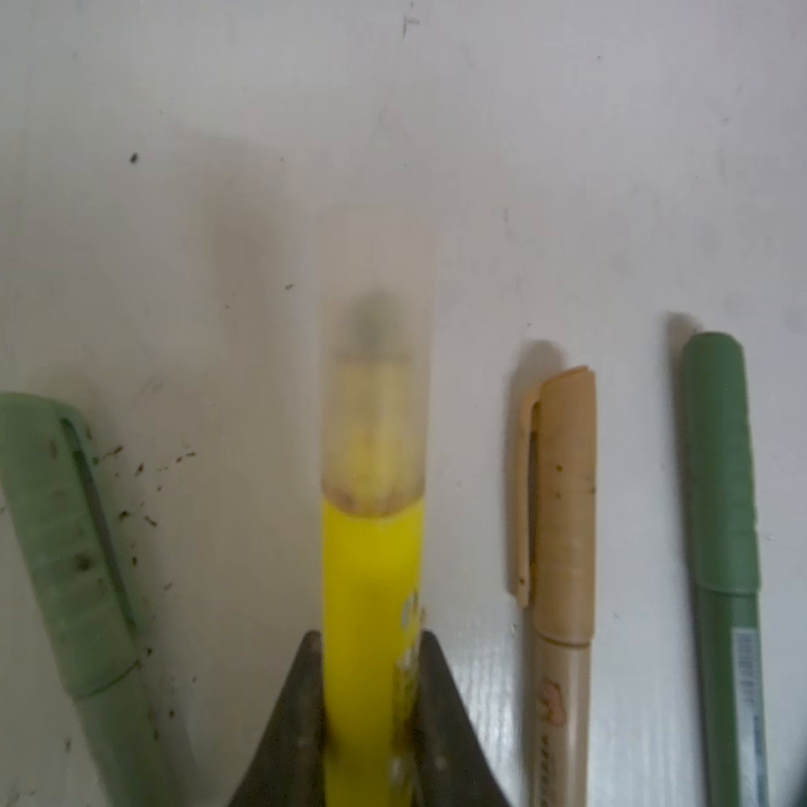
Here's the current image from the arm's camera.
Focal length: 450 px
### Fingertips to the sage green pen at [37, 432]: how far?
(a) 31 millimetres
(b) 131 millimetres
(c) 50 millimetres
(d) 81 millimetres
d

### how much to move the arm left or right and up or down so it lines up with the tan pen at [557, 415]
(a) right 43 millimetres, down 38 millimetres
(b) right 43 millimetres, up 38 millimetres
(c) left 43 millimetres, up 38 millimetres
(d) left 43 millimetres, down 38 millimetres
b

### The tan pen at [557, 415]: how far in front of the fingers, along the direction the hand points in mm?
29 millimetres

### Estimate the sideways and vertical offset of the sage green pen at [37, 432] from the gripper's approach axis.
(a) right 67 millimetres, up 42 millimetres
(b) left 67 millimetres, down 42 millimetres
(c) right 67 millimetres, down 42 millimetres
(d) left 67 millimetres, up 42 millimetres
d

